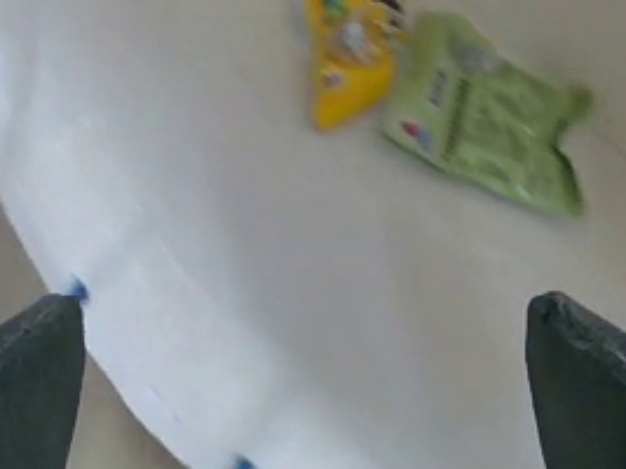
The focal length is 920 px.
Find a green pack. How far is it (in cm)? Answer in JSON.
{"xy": [488, 116], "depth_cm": 43.5}
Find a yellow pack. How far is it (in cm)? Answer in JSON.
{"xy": [348, 1], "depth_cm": 42.1}
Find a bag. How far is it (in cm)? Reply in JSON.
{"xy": [252, 249], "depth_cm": 37.7}
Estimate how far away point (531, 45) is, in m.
0.452
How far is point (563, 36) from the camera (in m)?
0.444
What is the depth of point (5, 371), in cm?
11.1
